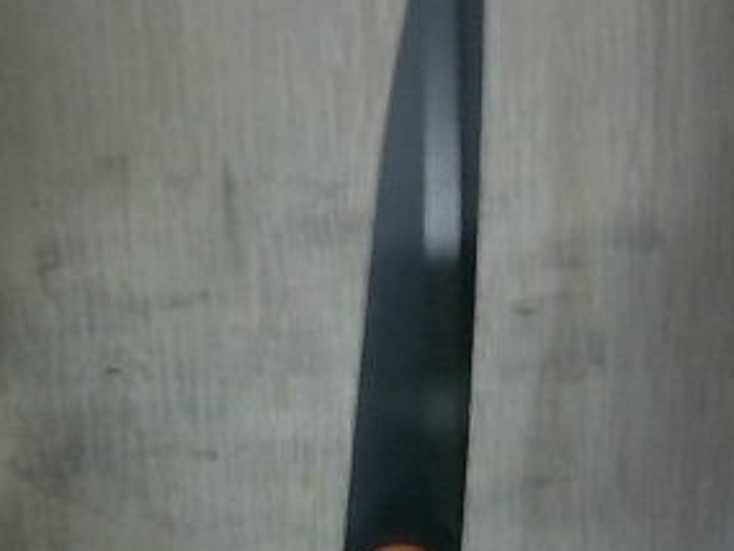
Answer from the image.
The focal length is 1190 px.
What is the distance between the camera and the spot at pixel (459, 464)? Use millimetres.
144
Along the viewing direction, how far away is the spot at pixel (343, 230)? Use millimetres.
199
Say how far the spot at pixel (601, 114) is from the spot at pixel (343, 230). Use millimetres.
46
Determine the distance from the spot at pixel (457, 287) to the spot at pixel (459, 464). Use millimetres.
22
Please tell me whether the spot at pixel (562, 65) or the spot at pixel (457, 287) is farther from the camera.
spot at pixel (562, 65)
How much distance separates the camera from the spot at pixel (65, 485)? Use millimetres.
208
